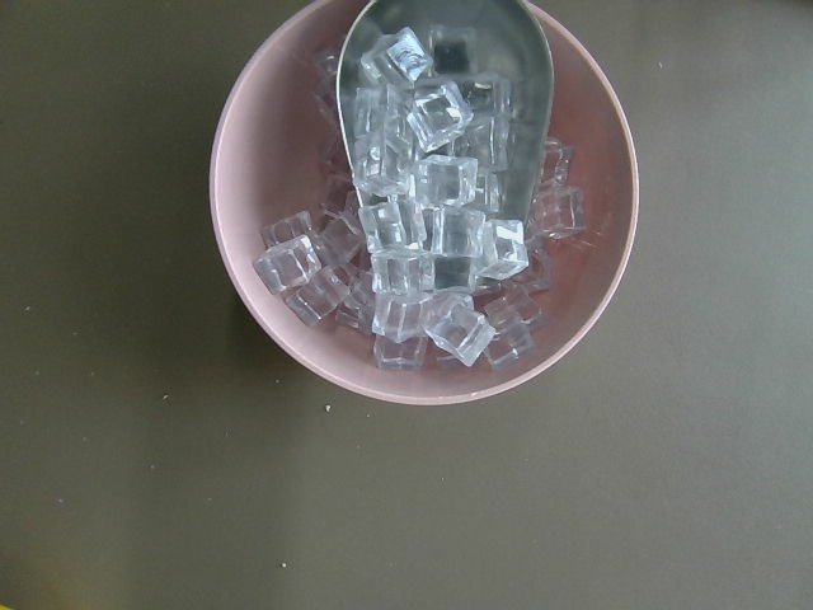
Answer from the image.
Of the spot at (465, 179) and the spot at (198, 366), the spot at (198, 366) is lower.
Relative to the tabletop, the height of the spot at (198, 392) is 0.0 inches.
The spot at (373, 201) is 3.4 inches above the tabletop.
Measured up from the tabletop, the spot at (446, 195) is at 3.7 inches.
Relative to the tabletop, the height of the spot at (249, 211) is 2.6 inches.
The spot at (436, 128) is 3.8 inches above the tabletop.
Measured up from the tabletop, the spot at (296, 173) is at 1.2 inches.
